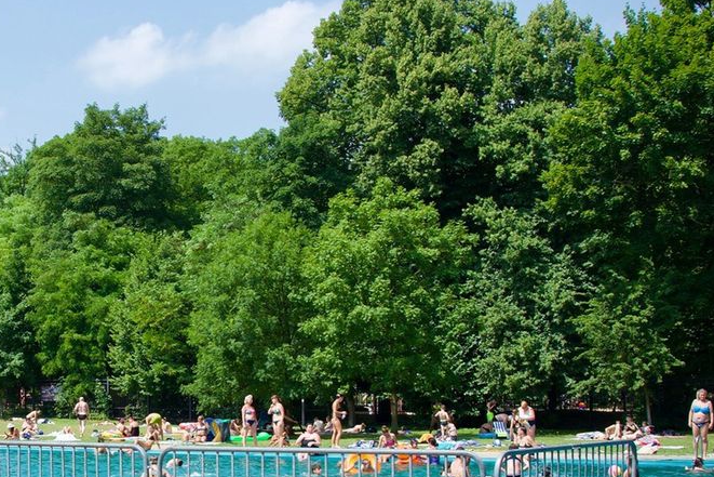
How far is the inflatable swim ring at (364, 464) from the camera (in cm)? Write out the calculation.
Opposite edges: (339, 464), (384, 461)
Real span ≈ 41.1 cm
Span in pixels = √((384 - 339)² + (464 - 461)²) = 45 px
Focal length ≈ 1110 px
Distance from the camera = focal length · real span / span in pixels = 1110 · 41.1 / 45 = 1013.8 cm
